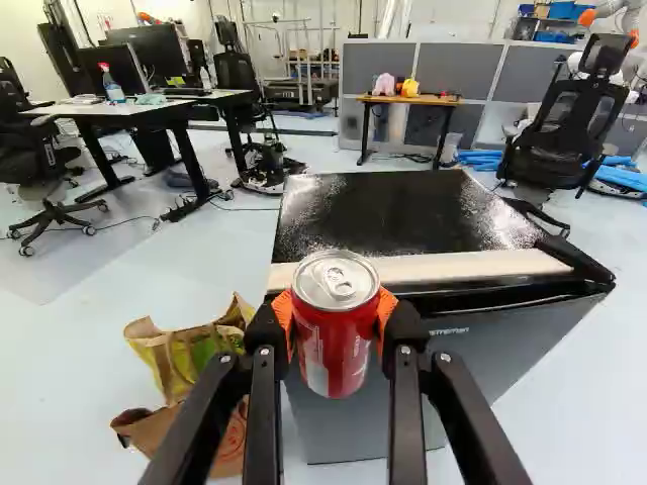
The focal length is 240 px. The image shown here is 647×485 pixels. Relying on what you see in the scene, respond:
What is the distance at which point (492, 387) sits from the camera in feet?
1.557

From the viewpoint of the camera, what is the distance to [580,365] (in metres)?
1.035

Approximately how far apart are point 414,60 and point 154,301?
3.189 m

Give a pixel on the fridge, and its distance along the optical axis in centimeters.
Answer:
(379, 216), 44.7 centimeters

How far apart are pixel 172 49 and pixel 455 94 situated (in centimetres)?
267.5

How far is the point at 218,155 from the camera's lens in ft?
10.580

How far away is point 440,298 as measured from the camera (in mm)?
313

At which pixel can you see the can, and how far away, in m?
(334,349), 0.151 m

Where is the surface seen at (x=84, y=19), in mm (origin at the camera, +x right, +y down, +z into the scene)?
(-4785, -4498, 4273)

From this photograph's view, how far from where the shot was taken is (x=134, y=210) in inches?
81.77

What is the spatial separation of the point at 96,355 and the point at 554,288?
5.214ft

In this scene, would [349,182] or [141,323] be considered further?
[141,323]

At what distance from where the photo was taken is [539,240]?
0.377 meters

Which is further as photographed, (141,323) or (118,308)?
(118,308)

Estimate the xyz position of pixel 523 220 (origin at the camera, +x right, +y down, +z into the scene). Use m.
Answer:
(0.346, -0.059, 0.436)

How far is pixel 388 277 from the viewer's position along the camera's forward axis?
0.322 metres

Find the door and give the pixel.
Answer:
(485,349)

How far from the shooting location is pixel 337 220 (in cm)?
43.5

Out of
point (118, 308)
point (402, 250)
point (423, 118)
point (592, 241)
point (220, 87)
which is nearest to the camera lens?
point (402, 250)

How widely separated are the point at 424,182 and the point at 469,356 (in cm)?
38.3
